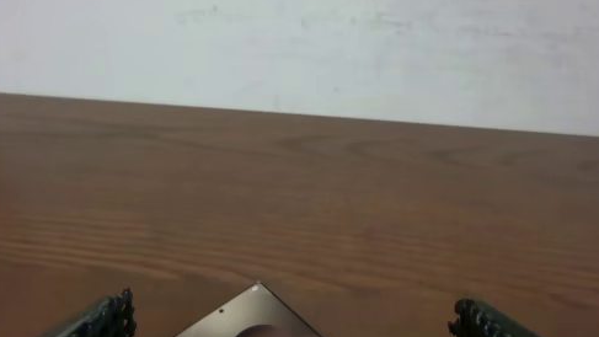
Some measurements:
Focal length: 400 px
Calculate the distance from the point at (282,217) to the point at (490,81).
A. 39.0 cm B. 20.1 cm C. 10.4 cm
A. 39.0 cm
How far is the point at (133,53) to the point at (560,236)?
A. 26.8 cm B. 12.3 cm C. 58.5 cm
C. 58.5 cm
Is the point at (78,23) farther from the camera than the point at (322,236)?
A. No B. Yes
B. Yes
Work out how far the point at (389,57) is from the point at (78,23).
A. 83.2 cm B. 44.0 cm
B. 44.0 cm
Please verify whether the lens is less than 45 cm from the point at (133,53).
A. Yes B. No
B. No
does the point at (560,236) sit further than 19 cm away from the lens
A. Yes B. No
A. Yes
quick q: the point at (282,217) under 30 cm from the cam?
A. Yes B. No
B. No
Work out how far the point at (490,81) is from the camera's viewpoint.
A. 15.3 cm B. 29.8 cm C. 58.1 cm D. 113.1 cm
C. 58.1 cm
